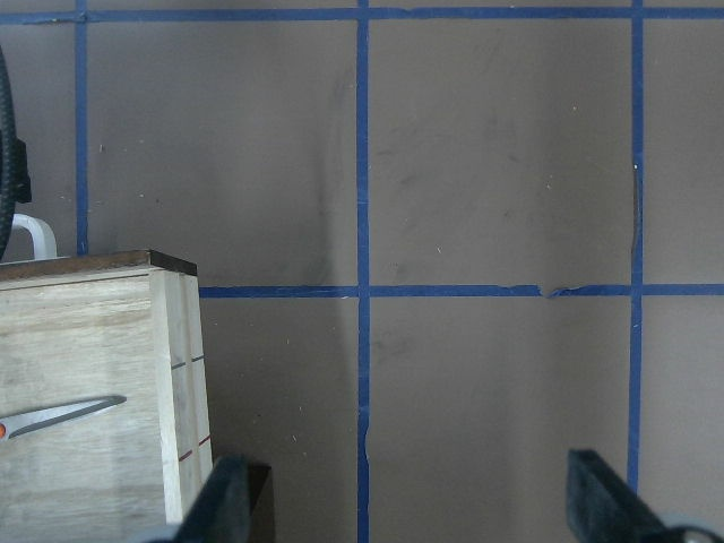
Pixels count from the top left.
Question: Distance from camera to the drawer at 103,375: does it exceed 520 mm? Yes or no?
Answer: no

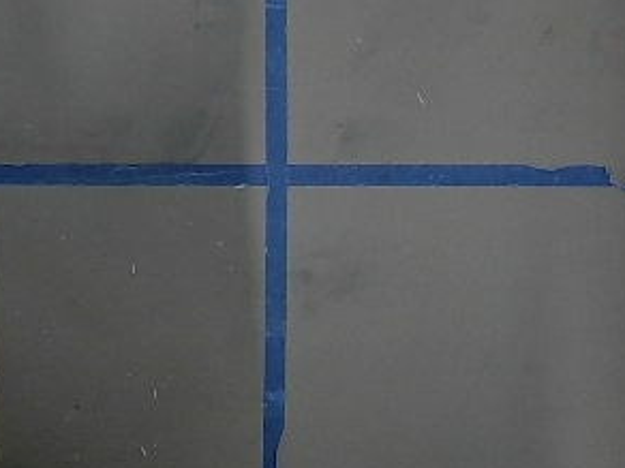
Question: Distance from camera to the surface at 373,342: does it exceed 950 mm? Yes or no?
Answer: no

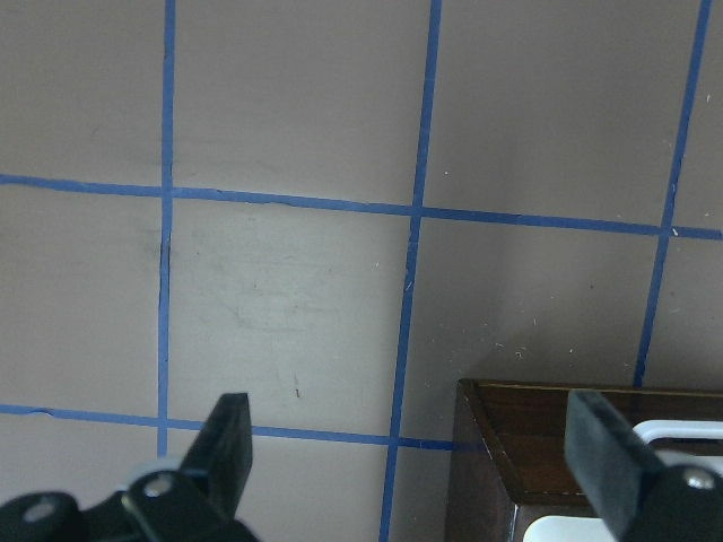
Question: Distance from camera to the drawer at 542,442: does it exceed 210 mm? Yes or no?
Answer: yes

